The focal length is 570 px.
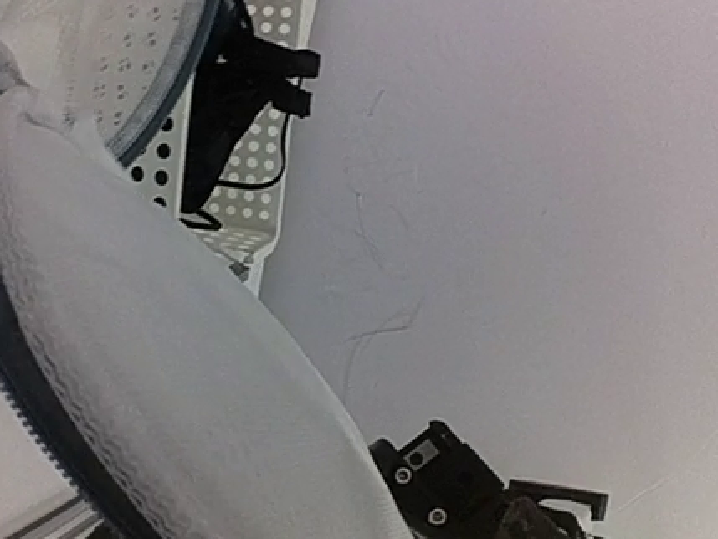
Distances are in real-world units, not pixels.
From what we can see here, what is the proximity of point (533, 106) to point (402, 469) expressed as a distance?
2.311 feet

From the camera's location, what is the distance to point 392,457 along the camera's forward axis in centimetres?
22.7

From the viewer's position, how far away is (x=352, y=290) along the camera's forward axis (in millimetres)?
827

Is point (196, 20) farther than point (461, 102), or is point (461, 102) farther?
point (461, 102)

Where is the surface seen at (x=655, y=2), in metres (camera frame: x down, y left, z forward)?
(-0.429, -0.492, 0.781)

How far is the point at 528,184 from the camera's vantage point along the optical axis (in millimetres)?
804

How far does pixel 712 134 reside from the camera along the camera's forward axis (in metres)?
0.772

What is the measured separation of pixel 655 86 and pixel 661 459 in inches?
22.83

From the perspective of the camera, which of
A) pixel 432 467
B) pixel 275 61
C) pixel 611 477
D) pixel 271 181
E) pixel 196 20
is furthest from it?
pixel 611 477

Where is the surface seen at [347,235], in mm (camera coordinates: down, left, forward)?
(-50, 17, 829)

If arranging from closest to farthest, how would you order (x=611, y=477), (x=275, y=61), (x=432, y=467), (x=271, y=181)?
1. (x=432, y=467)
2. (x=275, y=61)
3. (x=271, y=181)
4. (x=611, y=477)

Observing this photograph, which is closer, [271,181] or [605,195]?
[271,181]

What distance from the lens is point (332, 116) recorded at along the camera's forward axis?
0.833 meters

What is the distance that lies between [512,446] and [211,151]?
63.9 cm

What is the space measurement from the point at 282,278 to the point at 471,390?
0.322m

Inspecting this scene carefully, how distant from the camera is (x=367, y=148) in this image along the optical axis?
0.827 meters

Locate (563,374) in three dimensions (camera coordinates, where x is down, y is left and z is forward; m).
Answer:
(0.155, -0.299, 0.796)

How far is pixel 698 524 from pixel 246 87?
931 mm

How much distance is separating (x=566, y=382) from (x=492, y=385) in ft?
0.364

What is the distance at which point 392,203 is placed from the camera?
823 mm

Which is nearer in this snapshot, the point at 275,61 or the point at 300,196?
the point at 275,61

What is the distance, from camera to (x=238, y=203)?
0.490 m

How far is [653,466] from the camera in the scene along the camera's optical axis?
2.550 ft
